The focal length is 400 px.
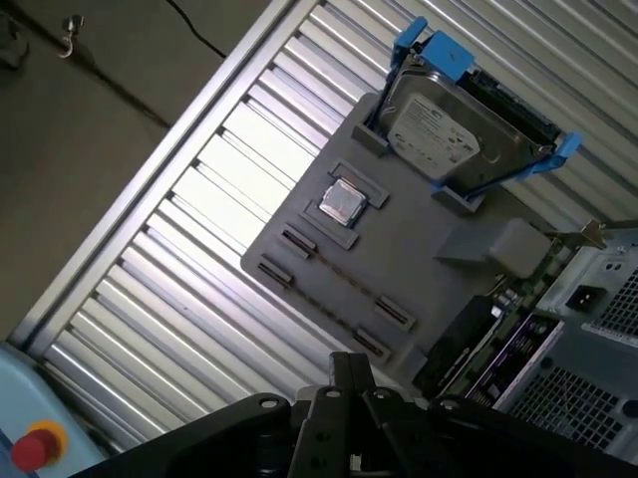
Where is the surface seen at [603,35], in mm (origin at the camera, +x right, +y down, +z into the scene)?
(274, -201, 377)

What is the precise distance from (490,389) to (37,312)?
0.424 metres

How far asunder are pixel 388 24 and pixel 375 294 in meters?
0.259

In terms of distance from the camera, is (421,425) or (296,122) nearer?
(421,425)

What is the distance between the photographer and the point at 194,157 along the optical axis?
1.230ft

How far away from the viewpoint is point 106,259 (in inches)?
14.72

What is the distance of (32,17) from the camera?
106.6 centimetres

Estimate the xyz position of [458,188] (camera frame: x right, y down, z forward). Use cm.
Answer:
(11.9, -4.7, 33.8)

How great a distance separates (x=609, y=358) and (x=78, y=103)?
1.267 meters

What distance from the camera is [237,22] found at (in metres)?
1.031

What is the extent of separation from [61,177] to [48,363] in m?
0.877

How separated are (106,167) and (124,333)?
33.15 inches

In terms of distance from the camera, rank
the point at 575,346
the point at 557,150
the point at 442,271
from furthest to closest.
the point at 442,271
the point at 575,346
the point at 557,150

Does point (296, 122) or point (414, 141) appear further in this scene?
point (296, 122)

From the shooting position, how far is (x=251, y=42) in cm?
37.3

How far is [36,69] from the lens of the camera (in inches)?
42.15

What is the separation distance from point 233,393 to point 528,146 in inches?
12.56

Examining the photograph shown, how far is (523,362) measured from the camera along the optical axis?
12.81 inches

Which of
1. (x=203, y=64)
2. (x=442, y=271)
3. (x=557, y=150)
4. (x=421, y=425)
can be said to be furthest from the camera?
(x=203, y=64)

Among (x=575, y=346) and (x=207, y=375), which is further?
(x=207, y=375)

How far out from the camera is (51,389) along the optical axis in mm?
339

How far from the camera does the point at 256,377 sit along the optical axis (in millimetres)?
372

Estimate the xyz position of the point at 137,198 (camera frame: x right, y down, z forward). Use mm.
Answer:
(-175, -43, 375)
